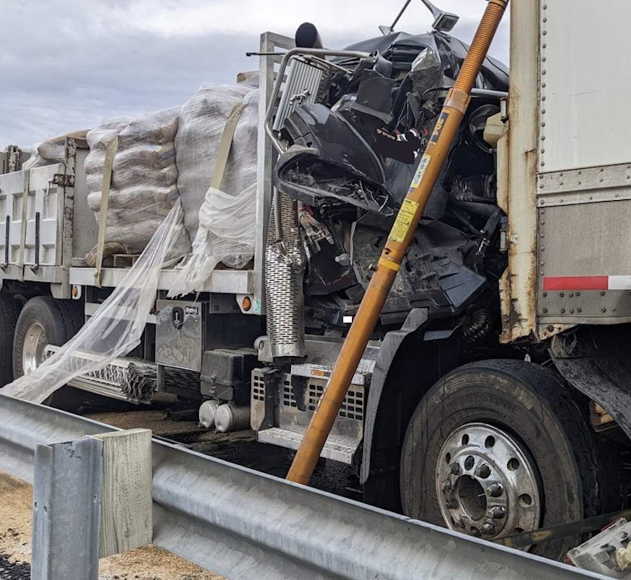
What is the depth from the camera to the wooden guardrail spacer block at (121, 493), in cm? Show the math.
Edge pixels: (120, 430), (129, 550)
Actual size parallel to the image plane ~ 34.1 cm
Apparent size = sqrt((129 - 120)**2 + (550 - 430)**2) = 120 px
Focal length ~ 780 px
Distance = focal length * actual size / apparent size = 780 * 34.1 / 120 = 221.7 cm
